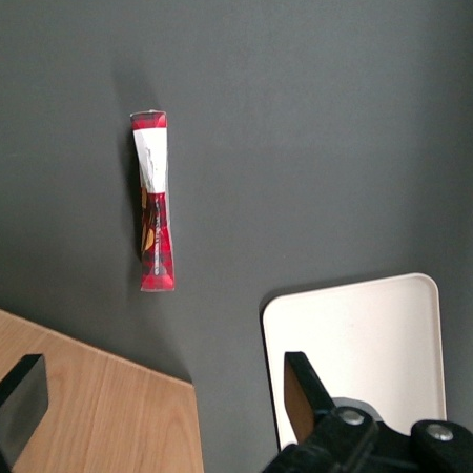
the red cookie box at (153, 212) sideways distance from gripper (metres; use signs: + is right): -0.031
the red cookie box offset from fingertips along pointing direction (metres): 0.316
